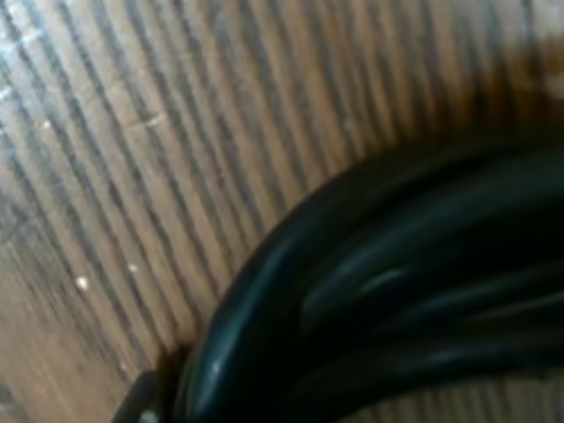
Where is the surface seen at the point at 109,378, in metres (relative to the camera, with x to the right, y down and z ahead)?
(-0.023, 0.022, 0.099)

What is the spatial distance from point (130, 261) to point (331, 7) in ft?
0.128

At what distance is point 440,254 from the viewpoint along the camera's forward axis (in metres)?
0.078

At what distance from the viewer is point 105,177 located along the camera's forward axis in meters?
0.083

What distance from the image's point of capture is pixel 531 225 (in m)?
0.077

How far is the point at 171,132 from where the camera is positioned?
0.261ft

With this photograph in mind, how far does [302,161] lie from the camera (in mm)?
80

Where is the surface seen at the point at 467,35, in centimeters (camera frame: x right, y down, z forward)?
(1.8, -1.7, 7.2)

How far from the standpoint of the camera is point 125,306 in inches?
3.63

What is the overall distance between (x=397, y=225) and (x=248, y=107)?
0.065 ft

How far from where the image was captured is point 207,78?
7.6 cm

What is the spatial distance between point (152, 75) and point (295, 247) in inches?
0.93

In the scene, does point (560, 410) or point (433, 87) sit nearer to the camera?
point (433, 87)

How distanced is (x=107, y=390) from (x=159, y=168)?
3.5 cm

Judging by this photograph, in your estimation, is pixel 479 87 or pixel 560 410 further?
pixel 560 410

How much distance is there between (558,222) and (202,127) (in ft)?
0.125

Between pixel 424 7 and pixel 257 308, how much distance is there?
0.118ft

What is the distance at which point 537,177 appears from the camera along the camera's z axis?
0.074 meters

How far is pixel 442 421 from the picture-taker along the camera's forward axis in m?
0.098

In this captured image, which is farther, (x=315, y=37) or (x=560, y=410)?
(x=560, y=410)

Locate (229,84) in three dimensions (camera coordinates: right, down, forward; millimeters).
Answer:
(-6, -13, 76)
